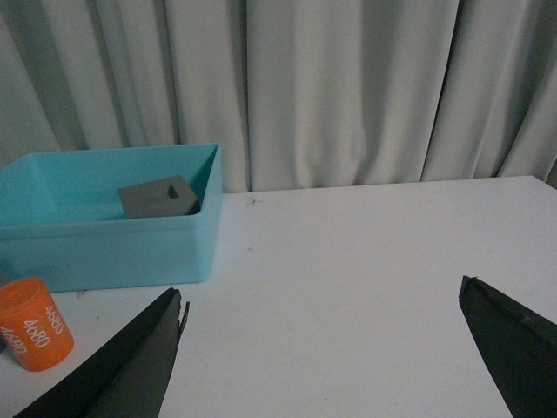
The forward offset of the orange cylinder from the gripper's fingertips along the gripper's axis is 13.8 cm.
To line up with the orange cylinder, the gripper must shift left.
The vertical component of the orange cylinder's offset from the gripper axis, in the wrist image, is 18.0 cm down.
